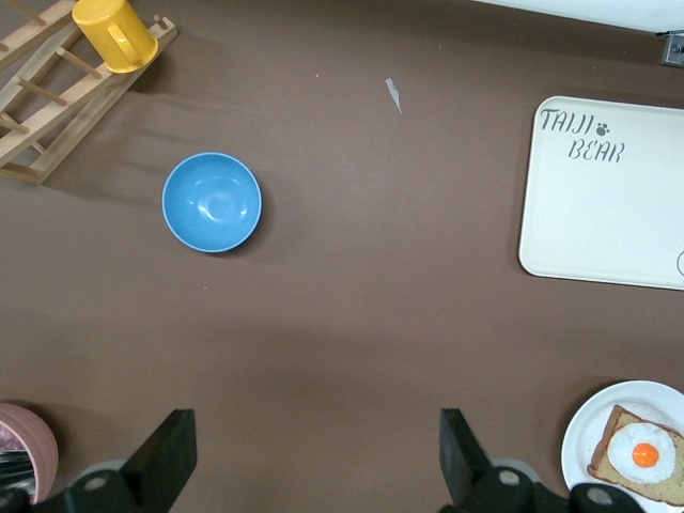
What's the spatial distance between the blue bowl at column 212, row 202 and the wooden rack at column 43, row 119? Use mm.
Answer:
229 millimeters
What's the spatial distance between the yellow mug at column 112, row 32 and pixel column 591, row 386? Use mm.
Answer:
815 millimeters
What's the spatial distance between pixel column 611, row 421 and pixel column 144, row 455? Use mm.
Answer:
704 millimeters
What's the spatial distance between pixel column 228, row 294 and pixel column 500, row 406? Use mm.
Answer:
447 millimeters
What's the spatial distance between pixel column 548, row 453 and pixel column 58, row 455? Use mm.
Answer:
736 millimeters
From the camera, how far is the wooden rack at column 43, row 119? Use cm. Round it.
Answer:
53 centimeters
